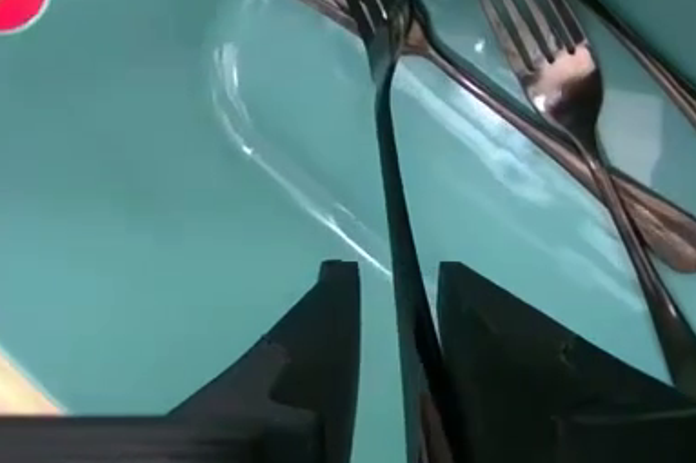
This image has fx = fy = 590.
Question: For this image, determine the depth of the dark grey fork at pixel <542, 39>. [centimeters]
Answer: 18.4 centimetres.

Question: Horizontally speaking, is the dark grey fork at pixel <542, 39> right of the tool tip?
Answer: Yes.

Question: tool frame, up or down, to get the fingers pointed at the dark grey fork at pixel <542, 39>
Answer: Up.

